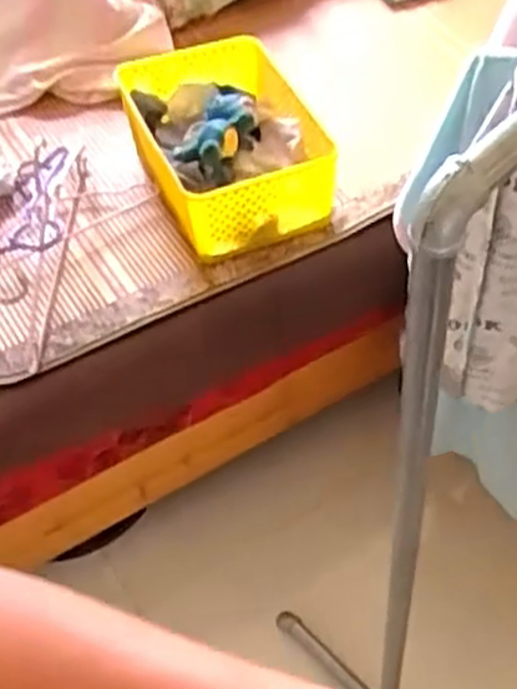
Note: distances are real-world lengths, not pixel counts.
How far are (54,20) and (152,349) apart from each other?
0.514 meters

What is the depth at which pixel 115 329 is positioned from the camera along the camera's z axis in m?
1.062

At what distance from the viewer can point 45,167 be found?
1237 millimetres

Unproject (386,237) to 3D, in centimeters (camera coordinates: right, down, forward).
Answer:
(17.2, -13.7, 112.1)

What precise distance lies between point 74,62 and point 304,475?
0.746 m

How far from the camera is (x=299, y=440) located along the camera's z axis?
4.961 feet

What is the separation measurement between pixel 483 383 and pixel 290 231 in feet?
1.082

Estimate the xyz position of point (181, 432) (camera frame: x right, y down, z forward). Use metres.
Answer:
(-0.104, 0.129, 1.203)

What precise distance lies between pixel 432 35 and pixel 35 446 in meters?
0.850

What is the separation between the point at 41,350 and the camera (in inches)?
40.93

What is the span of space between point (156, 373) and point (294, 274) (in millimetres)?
220

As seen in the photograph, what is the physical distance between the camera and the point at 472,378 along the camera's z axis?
0.961 meters

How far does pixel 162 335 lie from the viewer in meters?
1.063

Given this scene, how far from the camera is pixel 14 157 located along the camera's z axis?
125.6 centimetres

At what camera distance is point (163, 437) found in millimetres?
1188

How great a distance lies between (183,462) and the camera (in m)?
1.258

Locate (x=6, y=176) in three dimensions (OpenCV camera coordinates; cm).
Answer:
(-32.5, -21.4, 122.1)
